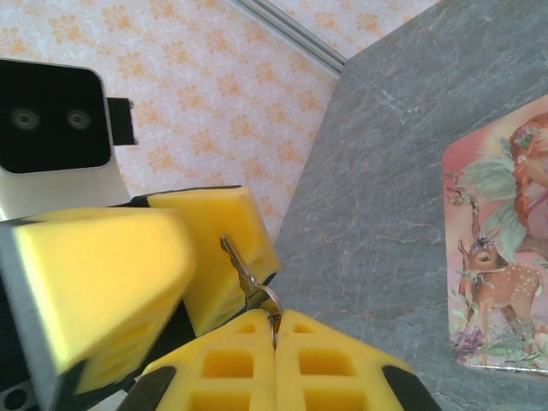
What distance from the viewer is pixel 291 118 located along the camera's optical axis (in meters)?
0.797

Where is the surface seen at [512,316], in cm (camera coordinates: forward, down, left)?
(19.2, 6.6, -13.6)

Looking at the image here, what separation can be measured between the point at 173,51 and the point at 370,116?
1.392 feet

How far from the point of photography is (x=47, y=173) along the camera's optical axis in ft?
0.432

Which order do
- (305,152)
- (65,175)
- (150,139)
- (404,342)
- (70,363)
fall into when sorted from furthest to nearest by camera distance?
(305,152) > (150,139) > (404,342) > (65,175) > (70,363)

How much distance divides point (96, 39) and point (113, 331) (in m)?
0.731

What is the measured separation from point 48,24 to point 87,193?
659mm

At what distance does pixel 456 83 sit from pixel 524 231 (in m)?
0.301

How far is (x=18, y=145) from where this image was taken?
0.125 meters

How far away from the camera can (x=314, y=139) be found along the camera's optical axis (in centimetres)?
75.7

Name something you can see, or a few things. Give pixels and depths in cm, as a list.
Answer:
- key (240, 270): 10.0 cm

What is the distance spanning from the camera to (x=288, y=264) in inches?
24.78

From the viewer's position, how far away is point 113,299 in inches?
2.70

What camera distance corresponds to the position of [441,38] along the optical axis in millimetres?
505

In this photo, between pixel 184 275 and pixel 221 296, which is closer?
pixel 184 275

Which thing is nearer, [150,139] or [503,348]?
[503,348]

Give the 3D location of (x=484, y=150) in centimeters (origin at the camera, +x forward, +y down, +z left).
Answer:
(25.4, -4.0, -15.8)

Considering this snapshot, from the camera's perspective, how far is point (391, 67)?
59.8cm
